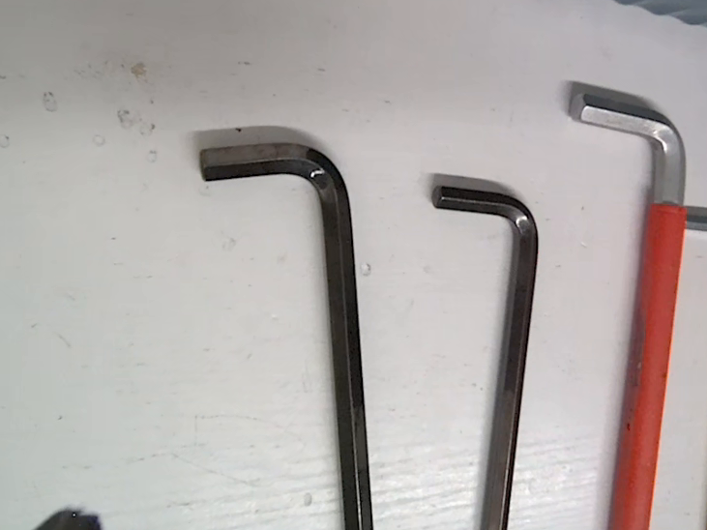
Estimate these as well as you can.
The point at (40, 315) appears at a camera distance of 21.7 cm.
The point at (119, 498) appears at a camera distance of 23.0 cm.
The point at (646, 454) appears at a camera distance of 25.5 cm.
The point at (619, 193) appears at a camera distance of 25.0 cm.
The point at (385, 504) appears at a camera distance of 24.8 cm.
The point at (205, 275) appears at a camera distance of 22.5 cm.
